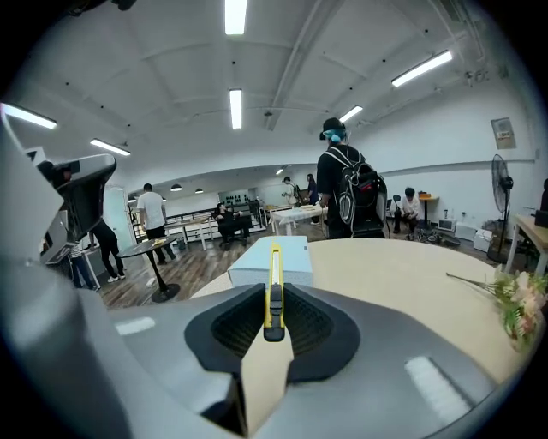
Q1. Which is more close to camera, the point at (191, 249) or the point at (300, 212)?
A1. point at (300, 212)

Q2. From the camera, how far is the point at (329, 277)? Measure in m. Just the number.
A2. 0.36

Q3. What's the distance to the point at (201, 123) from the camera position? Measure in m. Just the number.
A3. 3.05

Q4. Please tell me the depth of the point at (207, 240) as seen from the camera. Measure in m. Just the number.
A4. 3.79

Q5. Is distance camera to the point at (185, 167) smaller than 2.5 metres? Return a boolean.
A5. False

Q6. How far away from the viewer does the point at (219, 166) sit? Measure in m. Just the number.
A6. 3.68

